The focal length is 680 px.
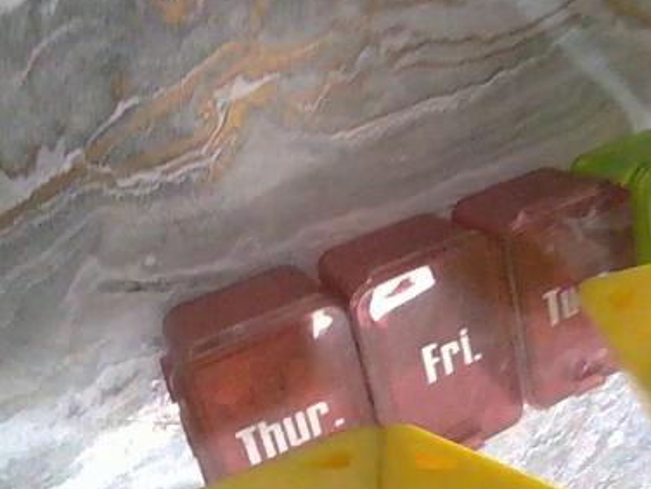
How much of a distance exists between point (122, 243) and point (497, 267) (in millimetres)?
63

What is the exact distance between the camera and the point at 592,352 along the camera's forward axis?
12.5cm

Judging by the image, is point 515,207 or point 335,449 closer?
point 335,449

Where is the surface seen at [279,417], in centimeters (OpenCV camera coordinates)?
(-0.7, 2.6, 10.6)

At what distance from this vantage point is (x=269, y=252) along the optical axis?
123mm

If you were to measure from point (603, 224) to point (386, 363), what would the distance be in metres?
0.047

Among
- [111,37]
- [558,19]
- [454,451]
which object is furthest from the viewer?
[558,19]

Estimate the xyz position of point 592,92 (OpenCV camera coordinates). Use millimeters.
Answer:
(56, -32, 138)

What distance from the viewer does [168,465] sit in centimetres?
12.8

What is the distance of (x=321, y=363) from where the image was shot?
0.350 feet

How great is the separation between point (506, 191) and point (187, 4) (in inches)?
2.64

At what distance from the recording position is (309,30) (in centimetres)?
11.4

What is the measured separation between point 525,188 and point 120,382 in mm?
82

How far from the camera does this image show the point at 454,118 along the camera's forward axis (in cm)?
12.8

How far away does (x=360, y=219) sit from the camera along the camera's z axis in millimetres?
128

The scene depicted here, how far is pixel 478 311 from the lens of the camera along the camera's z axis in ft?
0.377

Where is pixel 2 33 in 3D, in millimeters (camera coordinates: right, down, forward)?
(-47, -30, 99)

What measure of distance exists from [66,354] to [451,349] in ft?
0.210

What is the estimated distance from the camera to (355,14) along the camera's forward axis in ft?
0.381

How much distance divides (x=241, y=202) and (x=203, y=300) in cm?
1.8

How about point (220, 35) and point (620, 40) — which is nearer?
point (220, 35)

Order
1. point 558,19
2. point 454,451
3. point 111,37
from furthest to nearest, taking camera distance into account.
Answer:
point 558,19 → point 111,37 → point 454,451

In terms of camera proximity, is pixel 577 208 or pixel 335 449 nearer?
pixel 335 449
